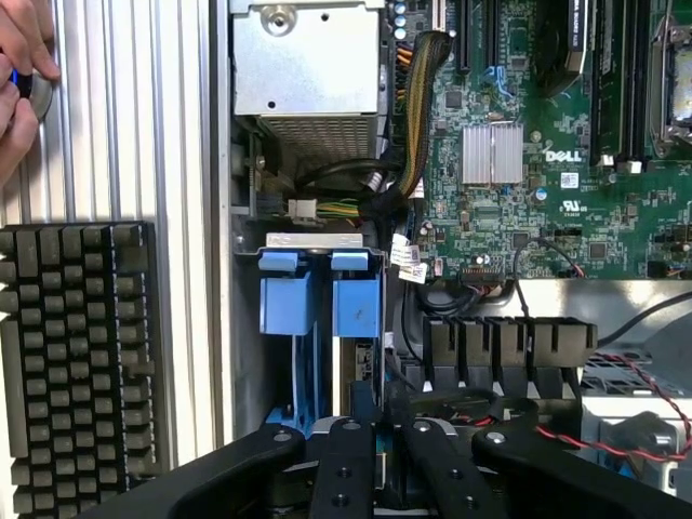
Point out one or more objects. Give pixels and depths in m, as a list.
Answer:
- keyboard (75, 346): 0.337 m
- blue carriers (318, 303): 0.228 m

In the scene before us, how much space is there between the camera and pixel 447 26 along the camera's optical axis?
314 millimetres

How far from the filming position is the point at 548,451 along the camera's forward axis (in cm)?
9.3

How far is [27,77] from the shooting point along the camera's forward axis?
1.121 ft

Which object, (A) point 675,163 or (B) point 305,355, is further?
(A) point 675,163

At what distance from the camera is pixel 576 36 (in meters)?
0.249

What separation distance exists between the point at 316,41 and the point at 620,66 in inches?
9.18

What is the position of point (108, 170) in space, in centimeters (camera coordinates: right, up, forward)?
(-20.4, 8.1, 36.4)

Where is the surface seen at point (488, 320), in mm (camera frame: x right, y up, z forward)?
(93, -36, 276)

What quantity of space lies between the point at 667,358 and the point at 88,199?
460 millimetres

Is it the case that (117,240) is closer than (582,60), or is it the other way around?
(582,60)

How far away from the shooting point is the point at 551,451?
9.2cm

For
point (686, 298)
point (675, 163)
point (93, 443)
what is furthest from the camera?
point (93, 443)

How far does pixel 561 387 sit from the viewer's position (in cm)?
25.3

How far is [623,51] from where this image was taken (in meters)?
0.292

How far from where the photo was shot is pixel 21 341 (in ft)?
1.125

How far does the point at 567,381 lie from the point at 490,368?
1.81 inches

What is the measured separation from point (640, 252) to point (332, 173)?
24.8 centimetres
